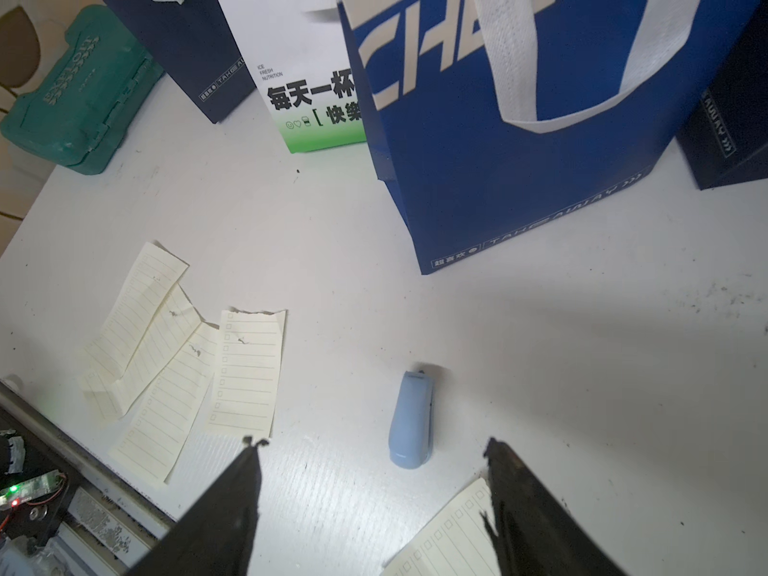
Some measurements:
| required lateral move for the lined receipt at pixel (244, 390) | left |
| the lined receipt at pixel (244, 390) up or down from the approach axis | down |
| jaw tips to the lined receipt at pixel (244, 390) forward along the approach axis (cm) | 16.4 |
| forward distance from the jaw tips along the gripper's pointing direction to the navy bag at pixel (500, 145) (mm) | 137 |
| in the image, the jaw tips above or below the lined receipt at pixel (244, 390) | below |
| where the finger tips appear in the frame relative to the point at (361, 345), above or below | below |
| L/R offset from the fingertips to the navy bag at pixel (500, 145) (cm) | right: 7.4 |
